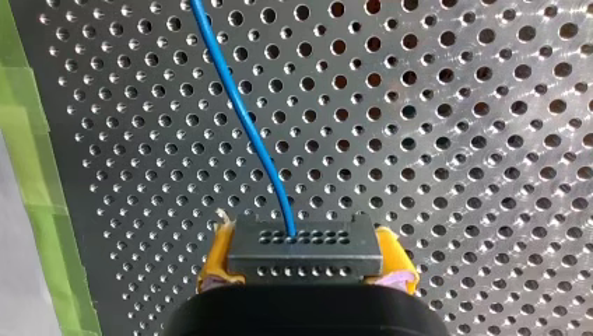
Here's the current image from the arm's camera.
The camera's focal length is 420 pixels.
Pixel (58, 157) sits 31.8 centimetres from the camera.
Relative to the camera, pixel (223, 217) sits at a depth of 30.8 centimetres.
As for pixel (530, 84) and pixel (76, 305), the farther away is pixel (76, 305).
